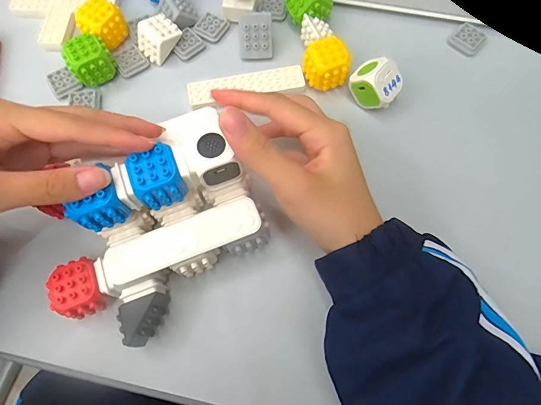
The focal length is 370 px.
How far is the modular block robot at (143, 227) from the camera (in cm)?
25.0
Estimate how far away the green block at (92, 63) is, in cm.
33.0
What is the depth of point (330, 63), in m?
0.31
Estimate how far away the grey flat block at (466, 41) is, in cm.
35.0
